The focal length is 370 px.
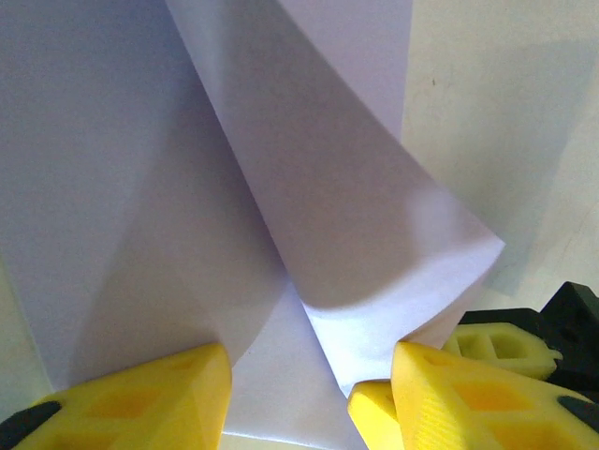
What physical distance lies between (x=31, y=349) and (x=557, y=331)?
0.498 feet

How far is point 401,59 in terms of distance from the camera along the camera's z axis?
0.331 feet

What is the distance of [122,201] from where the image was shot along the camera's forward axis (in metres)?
0.067

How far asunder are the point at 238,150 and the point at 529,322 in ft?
0.385

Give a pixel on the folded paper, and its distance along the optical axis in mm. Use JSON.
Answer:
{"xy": [282, 187], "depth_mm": 81}

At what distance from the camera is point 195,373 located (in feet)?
0.245

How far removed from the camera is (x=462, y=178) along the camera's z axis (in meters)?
0.142

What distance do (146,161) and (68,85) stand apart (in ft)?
0.055

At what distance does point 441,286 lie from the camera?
89 millimetres

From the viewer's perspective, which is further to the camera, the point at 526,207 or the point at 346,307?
the point at 526,207

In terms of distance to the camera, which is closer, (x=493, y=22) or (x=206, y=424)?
(x=206, y=424)

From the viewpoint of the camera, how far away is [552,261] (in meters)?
0.259

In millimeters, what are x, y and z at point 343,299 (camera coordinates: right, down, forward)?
(11, 19, 93)

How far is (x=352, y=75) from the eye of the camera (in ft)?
0.301

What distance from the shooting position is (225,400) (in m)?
0.096

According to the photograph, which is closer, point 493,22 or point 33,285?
point 33,285

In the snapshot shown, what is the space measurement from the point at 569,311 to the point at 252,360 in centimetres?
11.9

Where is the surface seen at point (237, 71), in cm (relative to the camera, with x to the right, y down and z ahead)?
(-1.2, -2.9, 6.9)
